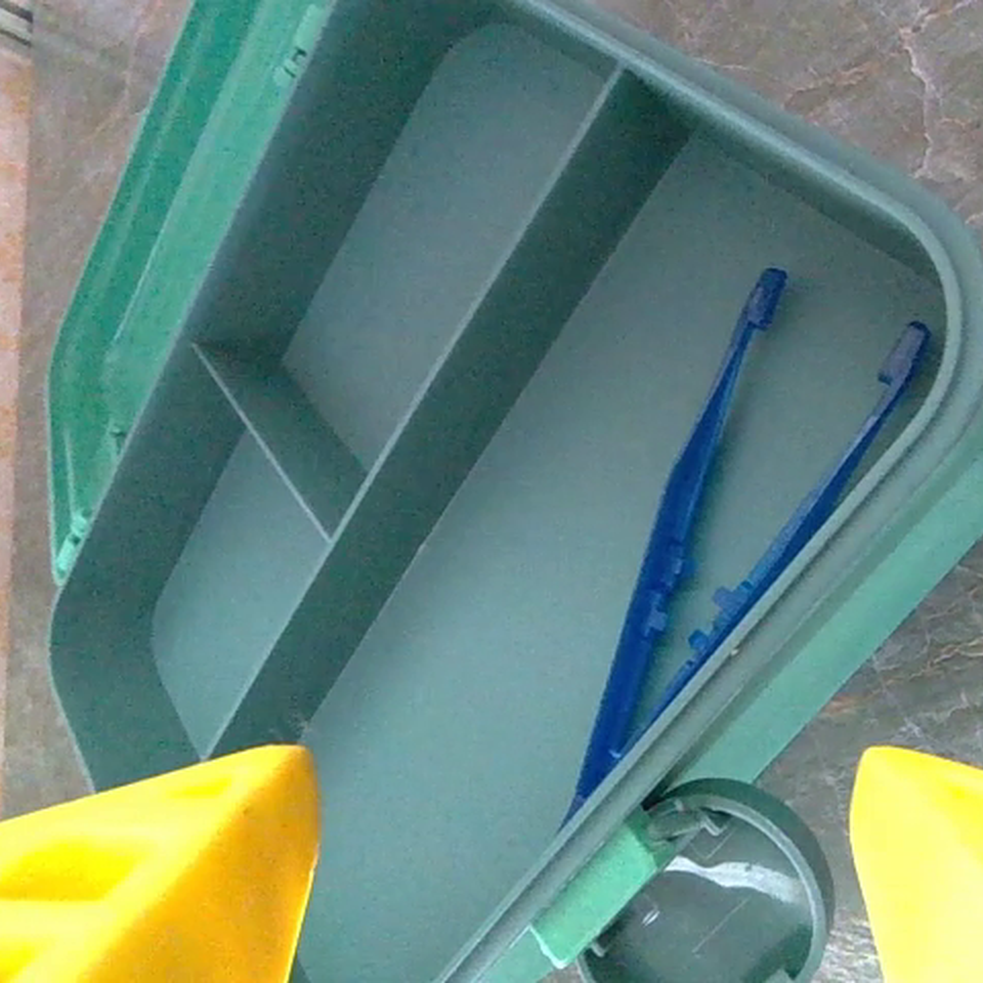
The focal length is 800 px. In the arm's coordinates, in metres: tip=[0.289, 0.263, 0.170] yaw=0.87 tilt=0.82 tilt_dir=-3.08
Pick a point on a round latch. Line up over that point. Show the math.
Round latch: at (730, 902)
Spot straight below the gripper: (687, 749)
Gap right in the picture ≈ -0.006 m (as if seen from straight overhead; perspective puts the point's pixel right of the landing spot)
Gap up in the picture ≈ -0.029 m
Picture right, in the arm's axes = (cos(yaw), sin(yaw)) = (cos(0.87), sin(0.87)) = (0.645, 0.764)
Picture up, in the arm's axes = (-sin(yaw), cos(yaw)) = (-0.764, 0.645)
Move = gap right × picture right + gap up × picture up = -0.006 × (0.645, 0.764) + (-0.029) × (-0.764, 0.645) = (0.018, -0.023) m
Target = tip + move = (0.289, 0.263) + (0.018, -0.023) = (0.307, 0.240) m
Distance to move = √(0.018² + (-0.023)²) = 0.029 m
Already lined up (within 0.02 m)? 0.029 ≥ 0.02, so no
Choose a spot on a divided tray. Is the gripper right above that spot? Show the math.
Divided tray: at (433, 410)
Spot straight below the gripper: (687, 749)
Gap right in the picture ≈ -0.057 m
Gap up in the picture ≈ 0.057 m
Picture right, in the arm's axes = (cos(yaw), sin(yaw)) = (cos(0.87), sin(0.87)) = (0.645, 0.764)
Picture up, in the arm's axes = (-sin(yaw), cos(yaw)) = (-0.764, 0.645)
Move = gap right × picture right + gap up × picture up = -0.057 × (0.645, 0.764) + 0.057 × (-0.764, 0.645) = (-0.080, -0.007) m
Target = tip + move = (0.289, 0.263) + (-0.080, -0.007) = (0.209, 0.256) m
Distance to move = √((-0.080)² + (-0.007)²) = 0.080 m
Lined up (within 0.02 m)? 0.080 ≥ 0.02, so no
